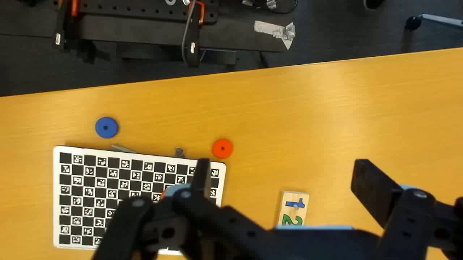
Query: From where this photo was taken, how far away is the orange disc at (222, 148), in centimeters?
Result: Estimated at 49.9cm.
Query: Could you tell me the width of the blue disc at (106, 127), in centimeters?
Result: I'd put it at 3.9cm.
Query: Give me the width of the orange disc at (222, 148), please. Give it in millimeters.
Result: 38mm or so.
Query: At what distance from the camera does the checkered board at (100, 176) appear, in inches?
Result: It's 18.7in away.
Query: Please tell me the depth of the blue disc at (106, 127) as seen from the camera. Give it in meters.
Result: I'd estimate 0.472m.
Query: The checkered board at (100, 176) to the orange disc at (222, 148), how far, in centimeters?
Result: About 22.4cm.
